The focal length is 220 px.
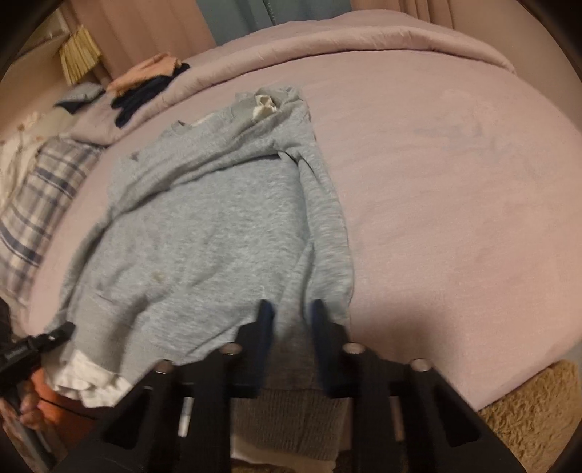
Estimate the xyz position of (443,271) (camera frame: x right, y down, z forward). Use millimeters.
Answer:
(92, 12, 112)

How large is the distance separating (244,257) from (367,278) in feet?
0.256

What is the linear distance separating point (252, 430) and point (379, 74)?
1.576ft

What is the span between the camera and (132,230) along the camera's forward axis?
8.69 inches

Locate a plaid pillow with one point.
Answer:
(40, 204)

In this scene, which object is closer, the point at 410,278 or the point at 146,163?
the point at 410,278

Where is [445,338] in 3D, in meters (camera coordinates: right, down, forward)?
(0.084, 0.048, 0.094)

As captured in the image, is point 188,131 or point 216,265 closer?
point 216,265

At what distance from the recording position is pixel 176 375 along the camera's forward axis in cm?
6.3

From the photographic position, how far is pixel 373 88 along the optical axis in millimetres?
253

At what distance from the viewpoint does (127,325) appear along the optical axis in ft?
0.394

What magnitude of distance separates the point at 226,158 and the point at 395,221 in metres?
0.174

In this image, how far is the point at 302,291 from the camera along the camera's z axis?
11.8 centimetres

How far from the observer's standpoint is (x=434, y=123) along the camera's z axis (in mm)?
179

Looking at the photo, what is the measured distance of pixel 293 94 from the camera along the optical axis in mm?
239

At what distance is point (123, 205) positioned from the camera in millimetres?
239

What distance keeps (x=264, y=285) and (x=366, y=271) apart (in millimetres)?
61

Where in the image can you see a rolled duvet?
(382,40)
